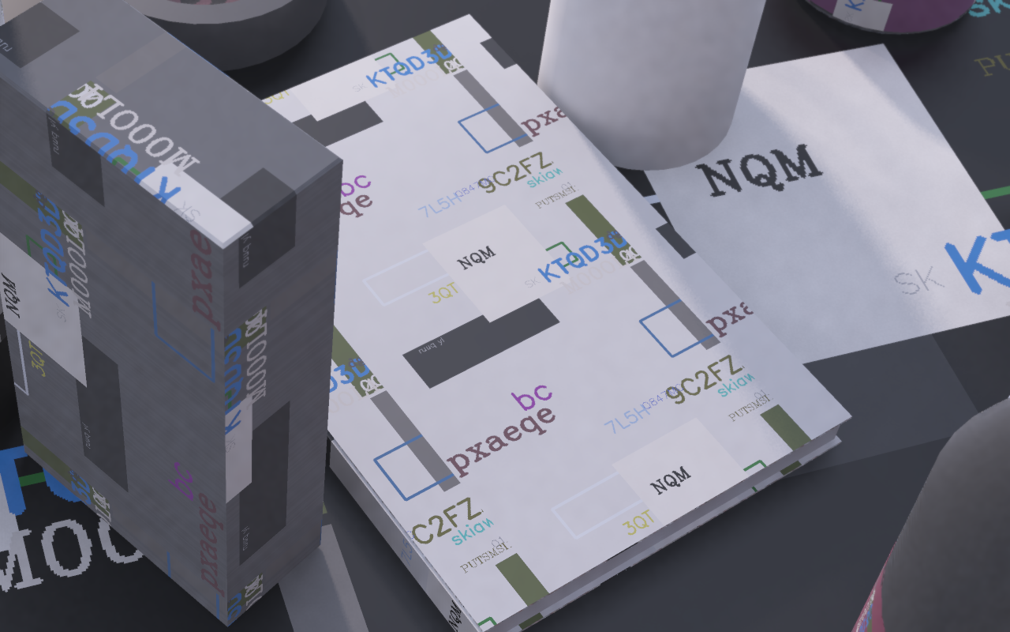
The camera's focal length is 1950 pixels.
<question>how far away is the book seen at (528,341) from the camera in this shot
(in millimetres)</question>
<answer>637 millimetres, roughly.</answer>
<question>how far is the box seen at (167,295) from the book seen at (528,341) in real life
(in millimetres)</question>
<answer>I get 185 millimetres.</answer>
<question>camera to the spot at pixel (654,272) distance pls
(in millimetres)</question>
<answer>Roughly 661 millimetres from the viewpoint.</answer>
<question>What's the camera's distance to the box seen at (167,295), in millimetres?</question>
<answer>The depth is 476 millimetres.</answer>
